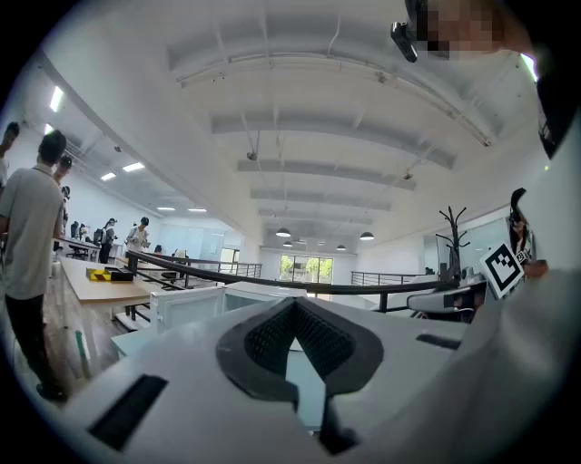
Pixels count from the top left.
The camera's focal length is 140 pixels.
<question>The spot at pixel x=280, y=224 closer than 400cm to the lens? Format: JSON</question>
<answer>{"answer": false}</answer>
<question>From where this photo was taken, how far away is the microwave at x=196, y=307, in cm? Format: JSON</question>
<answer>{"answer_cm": 46}</answer>
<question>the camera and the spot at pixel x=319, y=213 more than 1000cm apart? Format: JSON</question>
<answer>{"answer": false}</answer>
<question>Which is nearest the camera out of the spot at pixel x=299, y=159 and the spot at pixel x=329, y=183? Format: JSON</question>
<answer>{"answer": "spot at pixel x=299, y=159"}</answer>
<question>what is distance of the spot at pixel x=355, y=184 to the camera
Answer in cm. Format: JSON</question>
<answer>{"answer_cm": 414}</answer>
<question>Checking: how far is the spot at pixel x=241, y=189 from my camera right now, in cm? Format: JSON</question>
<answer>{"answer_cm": 430}</answer>
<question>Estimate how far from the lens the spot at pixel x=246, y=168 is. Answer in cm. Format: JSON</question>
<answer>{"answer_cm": 374}</answer>
